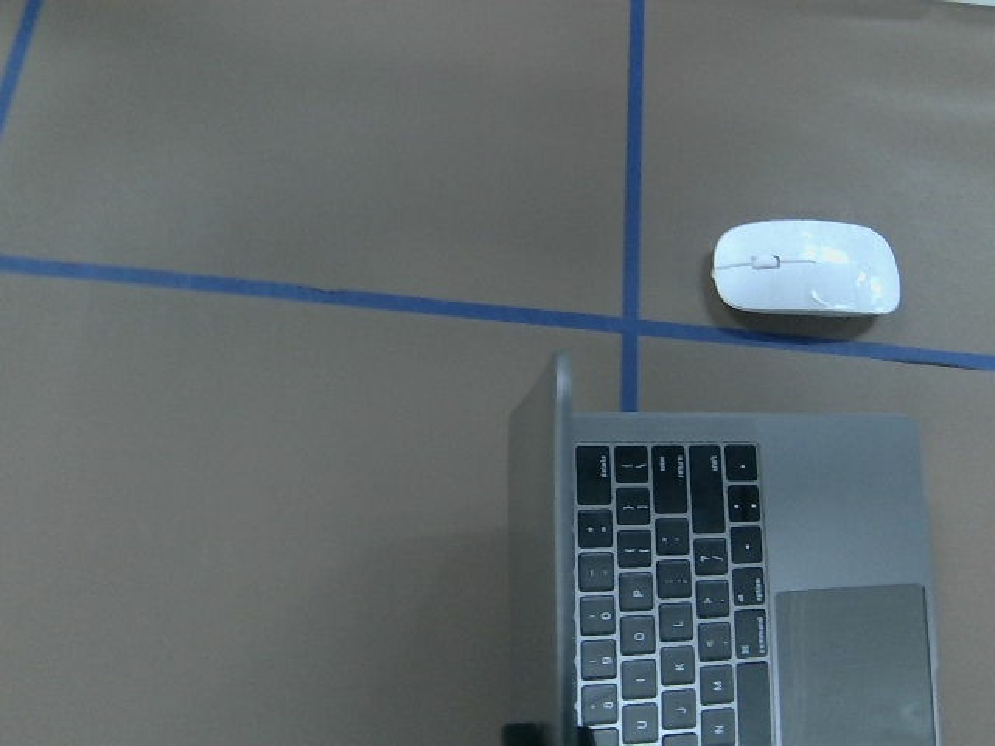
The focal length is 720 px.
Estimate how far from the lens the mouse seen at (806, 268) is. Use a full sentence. From the lens, the mouse seen at (806, 268) is about 42.2 centimeters away.
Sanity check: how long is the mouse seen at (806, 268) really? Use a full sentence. The overall length of the mouse seen at (806, 268) works out to 10.9 centimeters.
